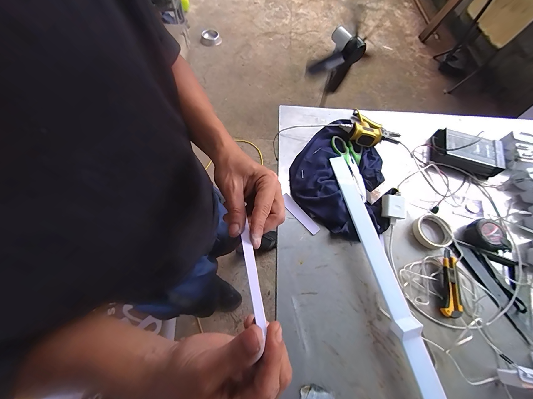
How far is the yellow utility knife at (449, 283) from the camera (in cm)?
55.2
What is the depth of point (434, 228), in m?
0.601
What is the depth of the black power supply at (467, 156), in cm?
71.5
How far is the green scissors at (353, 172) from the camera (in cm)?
68.0
